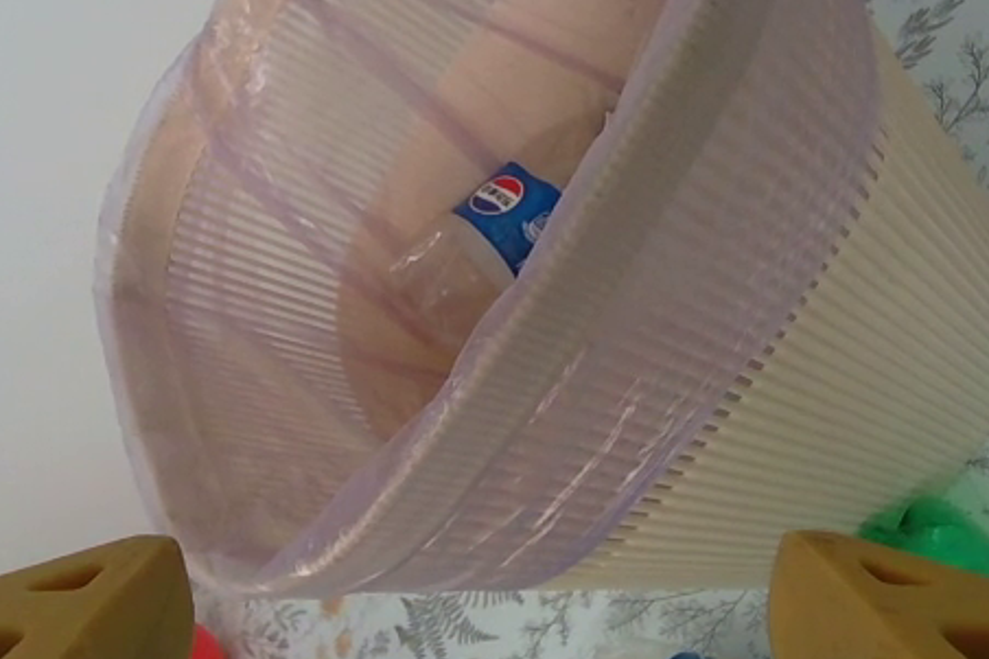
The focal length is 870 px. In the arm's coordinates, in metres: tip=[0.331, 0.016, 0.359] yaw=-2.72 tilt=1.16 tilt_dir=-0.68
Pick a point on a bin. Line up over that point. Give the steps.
Bin: at (801, 290)
Where the gripper would land: right of the picture
Gap right in the picture ≈ -0.016 m
Gap up in the picture ≈ 0.087 m
Picture right, in the arm's axes = (cos(yaw), sin(yaw)) = (cos(-2.72), sin(-2.72)) = (-0.912, -0.409)
Picture up, in the arm's axes = (-sin(yaw), cos(yaw)) = (0.409, -0.912)
Move = gap right × picture right + gap up × picture up = -0.016 × (-0.912, -0.409) + 0.087 × (0.409, -0.912) = (0.050, -0.073) m
Target = tip + move = (0.331, 0.016) + (0.050, -0.073) = (0.381, -0.057) m
Length of the move = √(0.050² + (-0.073)²) = 0.088 m
Lined up before the move (within 0.02 m)? 0.088 ≥ 0.02, so no
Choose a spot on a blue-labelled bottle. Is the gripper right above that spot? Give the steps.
Blue-labelled bottle: at (506, 220)
Where the gripper would land: right of the picture
Gap right in the picture ≈ -0.166 m
Gap up in the picture ≈ 0.194 m
Picture right, in the arm's axes = (cos(yaw), sin(yaw)) = (cos(-2.72), sin(-2.72)) = (-0.912, -0.409)
Picture up, in the arm's axes = (-sin(yaw), cos(yaw)) = (0.409, -0.912)
Move = gap right × picture right + gap up × picture up = -0.166 × (-0.912, -0.409) + 0.194 × (0.409, -0.912) = (0.231, -0.109) m
Target = tip + move = (0.331, 0.016) + (0.231, -0.109) = (0.562, -0.093) m
Length of the move = √(0.231² + (-0.109)²) = 0.255 m
Lined up (within 0.02 m)? 0.255 ≥ 0.02, so no
